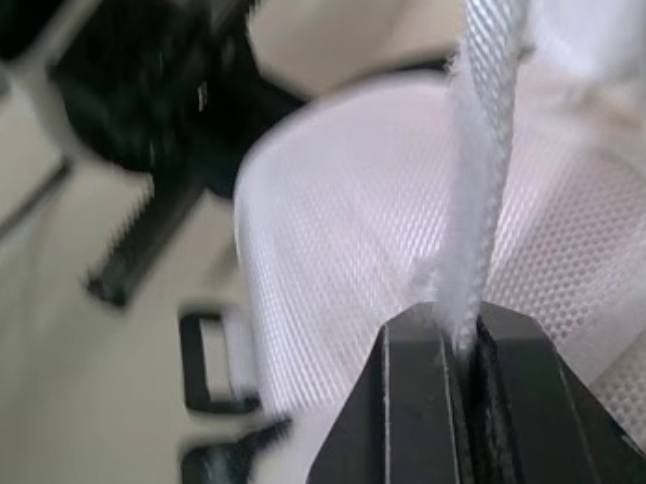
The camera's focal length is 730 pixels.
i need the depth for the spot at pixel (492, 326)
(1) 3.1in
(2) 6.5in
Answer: 1
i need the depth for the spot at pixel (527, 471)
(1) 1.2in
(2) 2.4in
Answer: 2
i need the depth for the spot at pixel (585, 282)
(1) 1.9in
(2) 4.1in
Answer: 2
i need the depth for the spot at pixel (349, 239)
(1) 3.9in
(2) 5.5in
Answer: 2
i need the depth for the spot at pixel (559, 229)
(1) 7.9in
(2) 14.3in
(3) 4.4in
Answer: 3
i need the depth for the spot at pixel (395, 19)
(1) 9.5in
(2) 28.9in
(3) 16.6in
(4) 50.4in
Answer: 1
